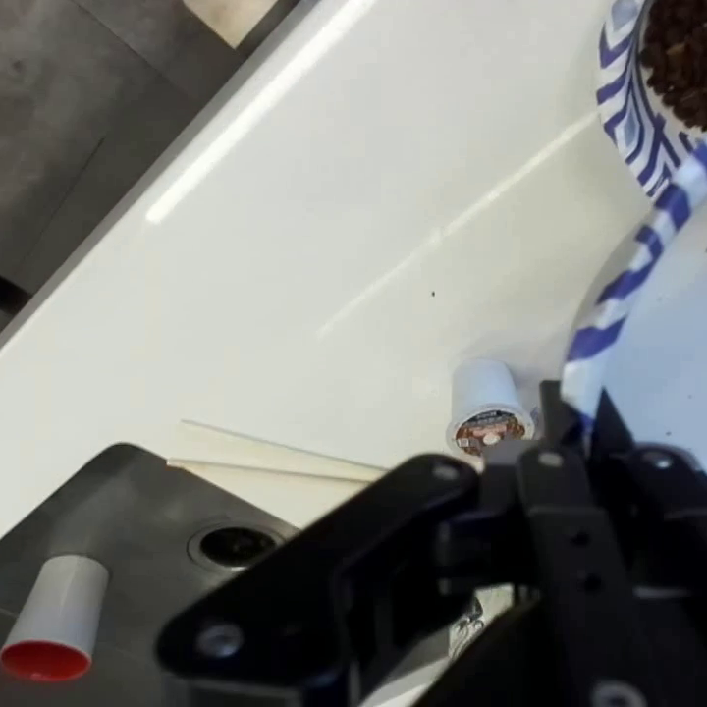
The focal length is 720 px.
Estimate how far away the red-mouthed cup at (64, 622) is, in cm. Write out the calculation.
Physical size ≈ 8.3 cm
Endpoints: (25, 603), (96, 638)
Size in the image = √((96 − 25)² + (638 − 603)²) = 79 px
Distance from the camera = focal length × physical size / size in the image = 720 × 8.3 / 79 = 75.6 cm
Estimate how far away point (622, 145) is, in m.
0.306
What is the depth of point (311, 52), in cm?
30.8
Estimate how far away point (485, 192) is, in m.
0.358
